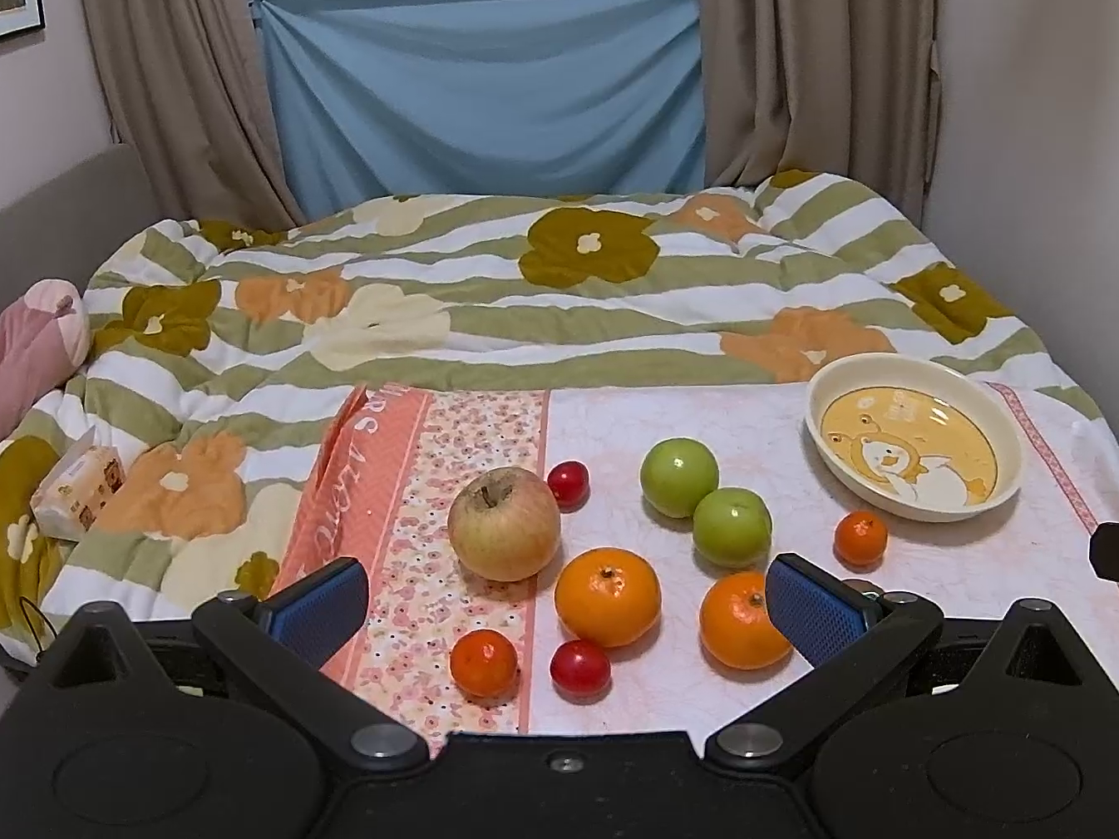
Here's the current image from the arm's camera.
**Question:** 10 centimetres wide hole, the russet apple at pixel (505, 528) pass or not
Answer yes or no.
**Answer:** yes

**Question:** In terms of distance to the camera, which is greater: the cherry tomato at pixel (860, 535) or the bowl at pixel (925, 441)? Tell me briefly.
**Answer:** The bowl sits farther back.

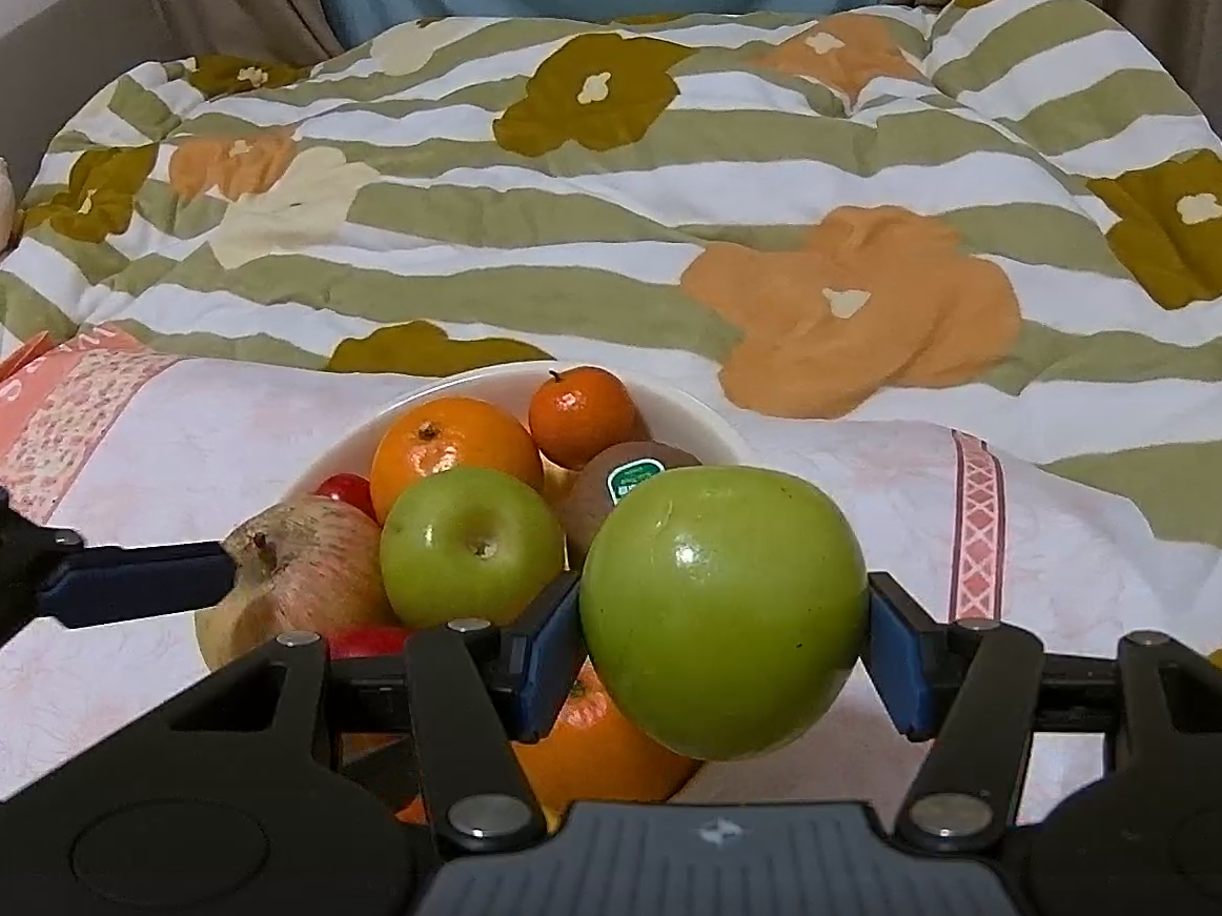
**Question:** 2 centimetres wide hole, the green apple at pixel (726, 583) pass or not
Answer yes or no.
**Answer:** no

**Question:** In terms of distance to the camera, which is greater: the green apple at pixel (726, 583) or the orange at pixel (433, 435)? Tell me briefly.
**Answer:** The orange sits farther back.

